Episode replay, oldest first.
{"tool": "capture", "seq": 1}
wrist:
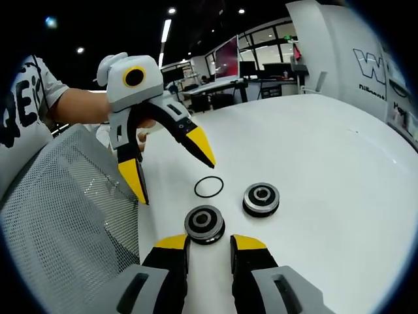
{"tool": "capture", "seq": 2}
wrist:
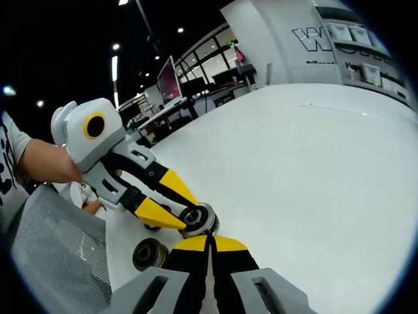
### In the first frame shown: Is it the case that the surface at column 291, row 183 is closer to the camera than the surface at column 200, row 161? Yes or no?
Yes.

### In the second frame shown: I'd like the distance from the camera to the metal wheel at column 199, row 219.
The depth is 12 cm.

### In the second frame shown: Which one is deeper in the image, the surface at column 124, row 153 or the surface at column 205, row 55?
The surface at column 205, row 55 is more distant.

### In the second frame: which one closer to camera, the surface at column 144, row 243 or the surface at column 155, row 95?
The surface at column 144, row 243 is nearer.

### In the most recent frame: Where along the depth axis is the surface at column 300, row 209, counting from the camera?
Around 11 cm.

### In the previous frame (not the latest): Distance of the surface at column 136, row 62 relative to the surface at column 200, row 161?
Approximately 20 cm.

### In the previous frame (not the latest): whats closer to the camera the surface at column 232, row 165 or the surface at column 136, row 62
The surface at column 136, row 62 is in front.

